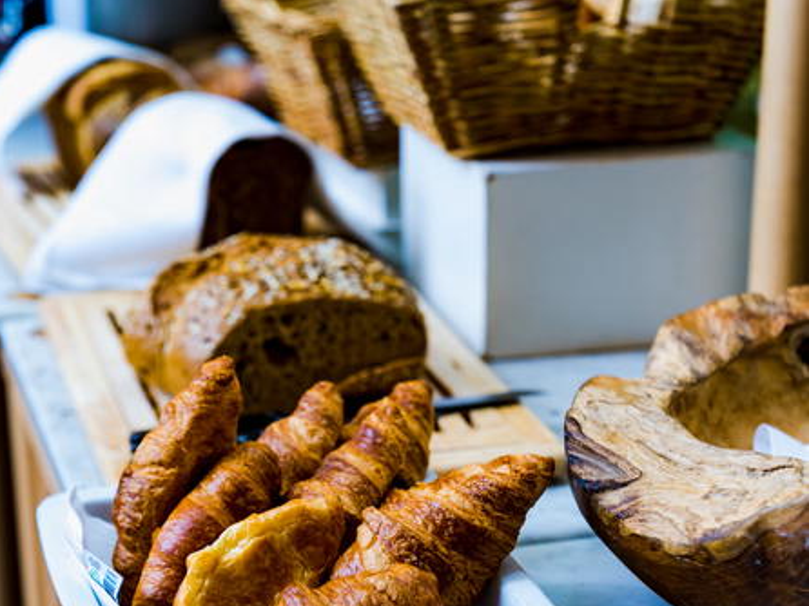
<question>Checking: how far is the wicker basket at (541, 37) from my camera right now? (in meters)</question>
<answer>2.07 meters</answer>
